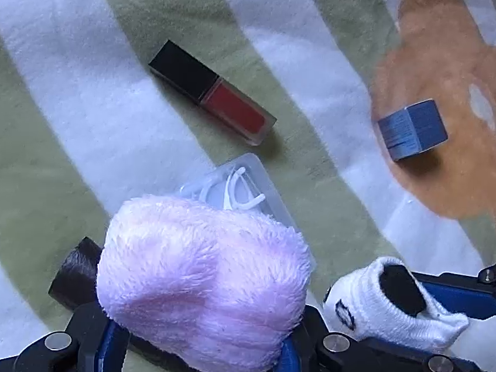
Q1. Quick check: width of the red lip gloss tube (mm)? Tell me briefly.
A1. About 21 millimeters.

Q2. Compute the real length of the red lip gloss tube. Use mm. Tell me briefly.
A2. About 82 millimeters, I think.

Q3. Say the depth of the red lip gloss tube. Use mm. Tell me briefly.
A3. 207 millimeters from the camera.

